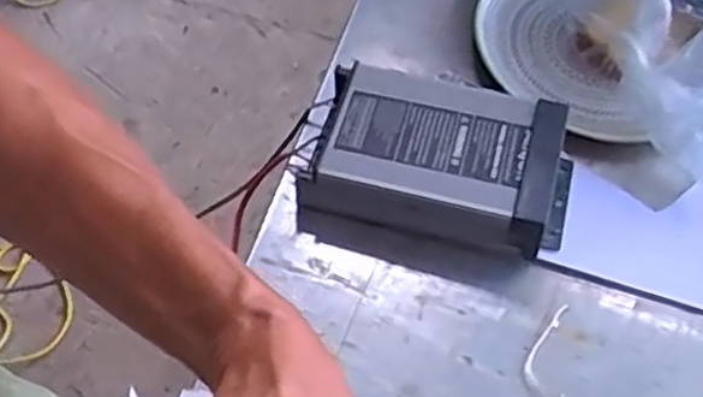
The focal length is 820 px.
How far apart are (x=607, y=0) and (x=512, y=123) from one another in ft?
0.649

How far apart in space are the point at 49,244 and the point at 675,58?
497mm

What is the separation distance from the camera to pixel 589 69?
69.1 centimetres

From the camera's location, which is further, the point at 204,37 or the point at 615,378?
the point at 204,37

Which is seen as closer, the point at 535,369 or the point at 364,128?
the point at 535,369

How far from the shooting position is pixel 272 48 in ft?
5.770

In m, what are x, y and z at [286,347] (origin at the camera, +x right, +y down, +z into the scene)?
(-0.022, 0.051, 0.280)

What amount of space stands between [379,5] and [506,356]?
1.147ft

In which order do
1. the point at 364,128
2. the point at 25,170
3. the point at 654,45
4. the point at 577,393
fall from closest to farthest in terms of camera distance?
the point at 25,170 < the point at 577,393 < the point at 364,128 < the point at 654,45

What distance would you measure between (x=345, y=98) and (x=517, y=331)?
0.211 meters

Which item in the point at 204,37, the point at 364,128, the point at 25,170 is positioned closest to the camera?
the point at 25,170

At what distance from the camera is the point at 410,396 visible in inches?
21.14

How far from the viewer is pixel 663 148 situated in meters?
0.642

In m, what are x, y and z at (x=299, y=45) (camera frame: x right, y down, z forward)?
(-0.109, -0.324, 1.750)

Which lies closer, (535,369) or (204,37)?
(535,369)

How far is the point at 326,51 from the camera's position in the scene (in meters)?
1.744

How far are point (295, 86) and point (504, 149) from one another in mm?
1137

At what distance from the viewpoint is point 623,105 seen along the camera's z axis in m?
0.653

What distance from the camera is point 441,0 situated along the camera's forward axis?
2.448ft

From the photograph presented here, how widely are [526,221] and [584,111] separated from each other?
164 millimetres

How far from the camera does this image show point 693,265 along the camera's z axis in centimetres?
58.8

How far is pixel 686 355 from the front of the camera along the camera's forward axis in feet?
1.816

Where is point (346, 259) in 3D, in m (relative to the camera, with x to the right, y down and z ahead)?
(-0.003, 0.044, 0.601)
